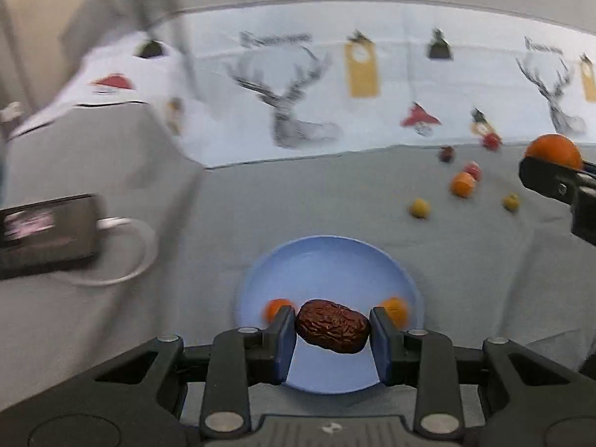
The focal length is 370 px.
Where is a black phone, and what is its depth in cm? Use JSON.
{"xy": [49, 236], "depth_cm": 24.9}
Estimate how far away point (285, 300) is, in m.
0.391
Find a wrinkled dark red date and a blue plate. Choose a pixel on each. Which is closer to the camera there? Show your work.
Wrinkled dark red date: at (329, 325), depth ≈ 13.5 cm
Blue plate: at (345, 271), depth ≈ 44.6 cm
Compare the depths: 13.5 < 44.6
Closer to the camera: wrinkled dark red date
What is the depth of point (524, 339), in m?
0.387
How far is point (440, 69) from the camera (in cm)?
67.9
